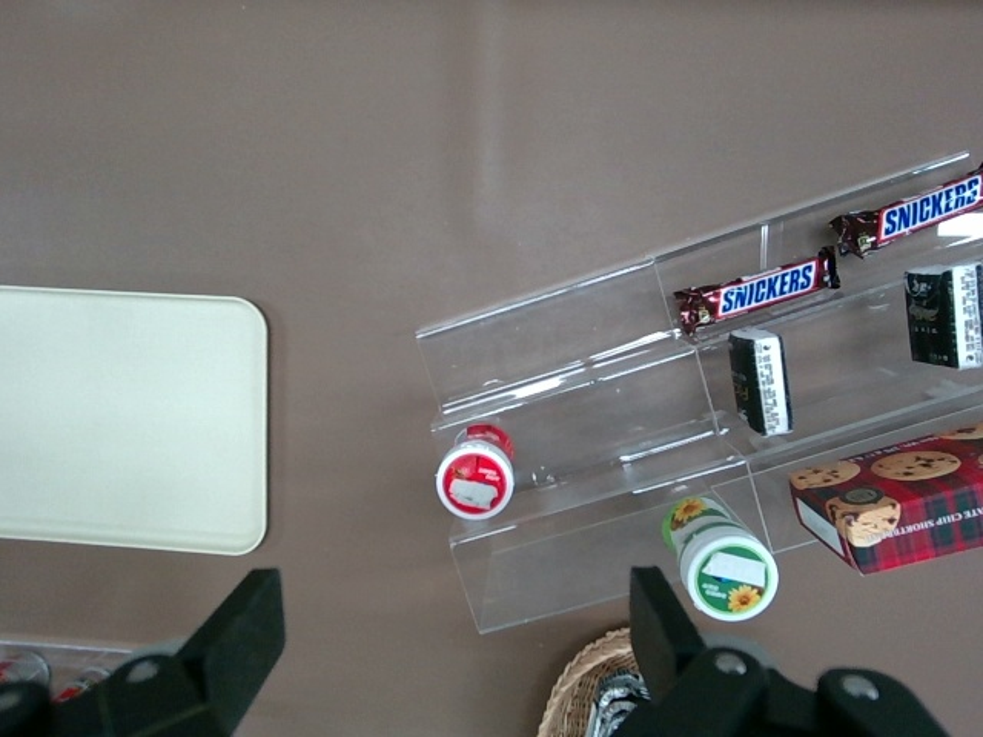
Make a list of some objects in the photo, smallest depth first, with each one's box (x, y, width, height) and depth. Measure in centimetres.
- white green-labeled bottle: [662, 497, 117, 125], 34.6 cm
- white red-capped bottle: [436, 424, 79, 97], 40.7 cm
- chocolate candy bar: [728, 329, 65, 107], 43.6 cm
- chocolate candy bar: [674, 247, 166, 88], 49.6 cm
- clear plastic tray: [418, 154, 565, 477], 58.5 cm
- wicker basket: [538, 628, 99, 109], 60.8 cm

